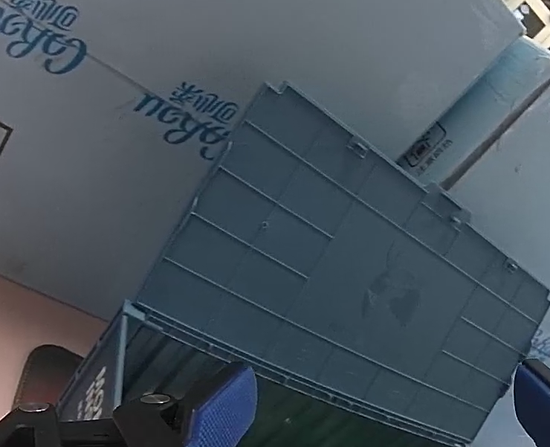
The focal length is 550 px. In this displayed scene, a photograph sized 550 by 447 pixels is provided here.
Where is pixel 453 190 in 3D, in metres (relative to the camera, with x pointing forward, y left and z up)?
(0.269, -0.089, 0.017)

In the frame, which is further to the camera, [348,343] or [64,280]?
[64,280]

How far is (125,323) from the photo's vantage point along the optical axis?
19.4 cm

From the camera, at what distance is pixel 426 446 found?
0.27 meters

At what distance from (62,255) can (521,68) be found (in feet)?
0.85

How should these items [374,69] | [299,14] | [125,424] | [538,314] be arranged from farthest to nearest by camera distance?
[538,314], [374,69], [299,14], [125,424]

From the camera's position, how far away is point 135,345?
207mm

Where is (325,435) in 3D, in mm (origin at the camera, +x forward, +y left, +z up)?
(251, -21, -101)

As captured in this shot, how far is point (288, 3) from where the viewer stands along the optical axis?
0.741 ft

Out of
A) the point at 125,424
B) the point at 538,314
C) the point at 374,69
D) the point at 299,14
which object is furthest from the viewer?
the point at 538,314

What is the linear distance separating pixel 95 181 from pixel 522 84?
216 mm

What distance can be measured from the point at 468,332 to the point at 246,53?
0.17 metres

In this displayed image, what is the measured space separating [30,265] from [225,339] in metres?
0.14

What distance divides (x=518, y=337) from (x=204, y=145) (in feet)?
0.64

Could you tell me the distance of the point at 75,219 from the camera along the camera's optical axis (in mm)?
275

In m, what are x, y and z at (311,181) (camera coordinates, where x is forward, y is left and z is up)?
(0.215, -0.014, 0.016)

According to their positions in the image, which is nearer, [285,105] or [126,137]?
[285,105]

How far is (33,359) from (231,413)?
181mm

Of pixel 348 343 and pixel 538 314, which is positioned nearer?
pixel 348 343

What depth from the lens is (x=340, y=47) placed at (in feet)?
0.79

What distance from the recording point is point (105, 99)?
0.24 m

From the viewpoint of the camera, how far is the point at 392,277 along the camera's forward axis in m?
0.24

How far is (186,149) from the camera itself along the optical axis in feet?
0.86
